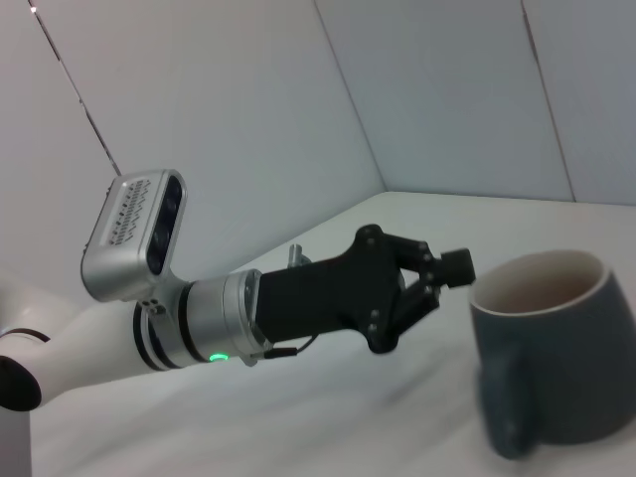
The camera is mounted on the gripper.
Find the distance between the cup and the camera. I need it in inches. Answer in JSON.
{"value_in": 12.7}
